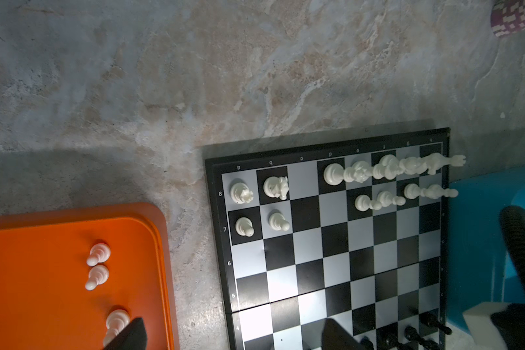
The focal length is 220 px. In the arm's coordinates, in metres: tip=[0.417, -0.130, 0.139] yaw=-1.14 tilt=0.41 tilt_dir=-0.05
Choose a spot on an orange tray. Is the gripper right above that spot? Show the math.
Orange tray: pixel (8, 289)
Spot straight below the gripper: (205, 242)
Gap right in the picture ≈ -0.167 m
Gap up in the picture ≈ -0.027 m
Picture right, in the arm's axes = (cos(yaw), sin(yaw)) = (cos(-1.14), sin(-1.14)) = (0.418, -0.909)
Picture up, in the arm's axes = (-sin(yaw), cos(yaw)) = (0.909, 0.418)
Move = gap right · picture right + gap up · picture up = -0.167 · (0.418, -0.909) + (-0.027) · (0.909, 0.418) = (-0.094, 0.141) m
Goal = tip + move = (0.417, -0.130) + (-0.094, 0.141) = (0.323, 0.011) m
Distance to move = √((-0.094)² + 0.141²) = 0.169 m
Lined up (within 0.02 m)? 0.169 ≥ 0.02, so no
